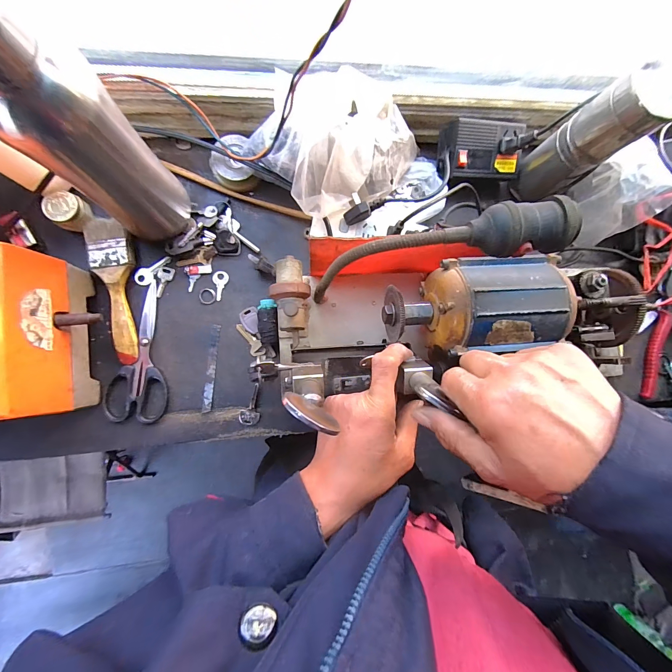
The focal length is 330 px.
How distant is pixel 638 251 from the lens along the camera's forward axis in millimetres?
463

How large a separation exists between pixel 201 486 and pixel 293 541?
1045 mm

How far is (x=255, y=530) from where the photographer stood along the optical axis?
25.2 centimetres

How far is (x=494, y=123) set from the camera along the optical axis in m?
0.409

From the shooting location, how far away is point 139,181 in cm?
31.7

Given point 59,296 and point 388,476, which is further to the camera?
point 59,296

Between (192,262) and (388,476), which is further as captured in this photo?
(192,262)

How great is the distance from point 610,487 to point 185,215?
1.502 ft

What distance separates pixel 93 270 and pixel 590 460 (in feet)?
1.598

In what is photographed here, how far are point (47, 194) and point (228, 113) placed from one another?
8.82 inches

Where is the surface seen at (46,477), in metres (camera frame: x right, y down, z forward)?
(-0.720, 0.352, 0.813)

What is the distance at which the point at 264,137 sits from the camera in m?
0.366

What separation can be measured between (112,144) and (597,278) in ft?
1.555

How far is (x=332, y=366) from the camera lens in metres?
0.334

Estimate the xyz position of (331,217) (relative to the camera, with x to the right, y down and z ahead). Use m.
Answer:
(-0.006, -0.148, 0.410)

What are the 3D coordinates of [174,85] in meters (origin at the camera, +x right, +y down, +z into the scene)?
(-0.176, -0.273, 0.357)

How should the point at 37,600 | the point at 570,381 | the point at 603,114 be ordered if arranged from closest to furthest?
the point at 570,381, the point at 603,114, the point at 37,600

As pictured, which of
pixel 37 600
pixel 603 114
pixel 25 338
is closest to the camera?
pixel 25 338

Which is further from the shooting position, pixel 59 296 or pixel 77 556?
pixel 77 556

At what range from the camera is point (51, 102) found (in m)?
0.219

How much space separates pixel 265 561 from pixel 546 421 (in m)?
0.212

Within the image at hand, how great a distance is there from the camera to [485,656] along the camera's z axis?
0.176 metres

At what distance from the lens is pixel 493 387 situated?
0.196 metres
